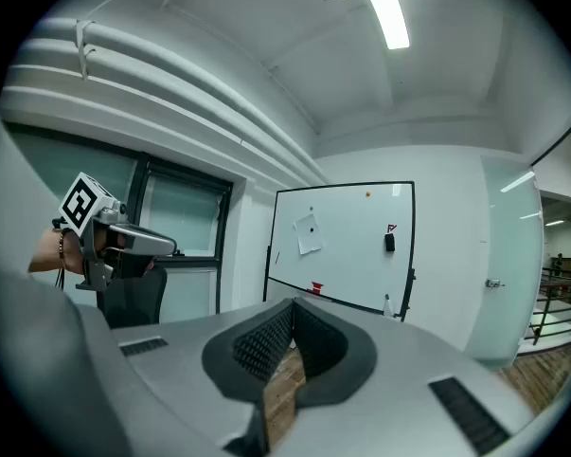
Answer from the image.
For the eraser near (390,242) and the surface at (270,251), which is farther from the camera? the surface at (270,251)
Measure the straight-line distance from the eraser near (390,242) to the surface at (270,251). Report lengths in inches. approx. 42.4 in
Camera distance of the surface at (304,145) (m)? approx. 2.023 m
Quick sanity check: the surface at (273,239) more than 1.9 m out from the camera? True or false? false
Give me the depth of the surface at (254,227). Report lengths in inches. approx. 59.4 in
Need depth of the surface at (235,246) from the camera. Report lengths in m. approx. 1.368 m
